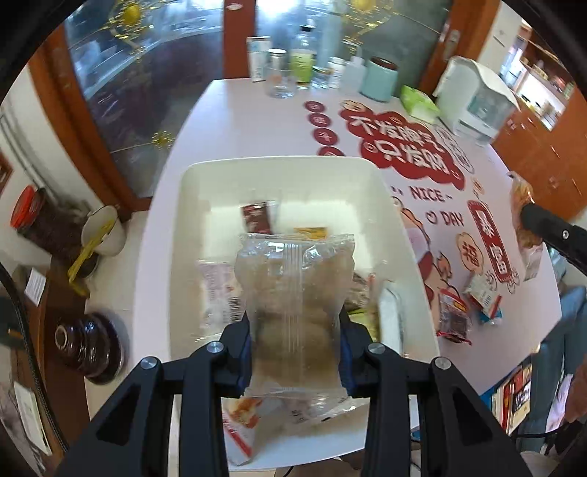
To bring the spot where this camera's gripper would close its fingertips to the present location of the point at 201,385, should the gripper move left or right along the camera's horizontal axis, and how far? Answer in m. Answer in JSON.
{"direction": "left", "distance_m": 0.028}

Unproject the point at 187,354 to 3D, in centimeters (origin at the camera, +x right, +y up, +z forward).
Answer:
(-9.8, -9.9, 17.9)

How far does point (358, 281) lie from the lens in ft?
0.743

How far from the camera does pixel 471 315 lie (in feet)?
0.913

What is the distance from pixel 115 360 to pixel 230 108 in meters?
1.050

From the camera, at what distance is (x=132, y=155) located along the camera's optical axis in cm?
78.1

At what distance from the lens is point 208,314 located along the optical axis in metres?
0.209

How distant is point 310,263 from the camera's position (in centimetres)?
10.4

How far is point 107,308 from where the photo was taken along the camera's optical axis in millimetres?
843

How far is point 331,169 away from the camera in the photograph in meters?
0.277

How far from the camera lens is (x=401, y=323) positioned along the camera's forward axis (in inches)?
8.09

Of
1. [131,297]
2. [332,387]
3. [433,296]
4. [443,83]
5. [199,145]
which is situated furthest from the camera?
[131,297]

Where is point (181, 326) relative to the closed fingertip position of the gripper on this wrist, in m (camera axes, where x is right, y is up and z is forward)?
(-0.102, -0.037, 0.053)

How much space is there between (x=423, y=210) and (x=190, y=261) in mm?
387

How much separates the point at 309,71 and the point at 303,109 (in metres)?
0.149

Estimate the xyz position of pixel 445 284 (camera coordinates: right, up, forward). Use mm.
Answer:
(247, -58, 299)

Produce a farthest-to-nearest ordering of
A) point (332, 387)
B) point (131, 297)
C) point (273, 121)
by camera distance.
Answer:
point (131, 297), point (273, 121), point (332, 387)

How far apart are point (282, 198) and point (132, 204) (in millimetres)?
1165

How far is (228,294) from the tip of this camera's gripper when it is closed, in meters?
0.112

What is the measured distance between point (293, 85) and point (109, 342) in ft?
3.843

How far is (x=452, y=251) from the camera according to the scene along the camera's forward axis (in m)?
0.331

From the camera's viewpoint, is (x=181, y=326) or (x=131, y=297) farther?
(x=131, y=297)

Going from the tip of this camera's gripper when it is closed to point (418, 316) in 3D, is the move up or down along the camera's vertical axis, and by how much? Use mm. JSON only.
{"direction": "down", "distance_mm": 36}

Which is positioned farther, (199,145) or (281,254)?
(199,145)

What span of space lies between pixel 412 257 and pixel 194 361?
21.7 centimetres

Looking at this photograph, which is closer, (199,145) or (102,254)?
(199,145)

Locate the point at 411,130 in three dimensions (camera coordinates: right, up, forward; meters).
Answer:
(0.327, 0.324, 0.496)
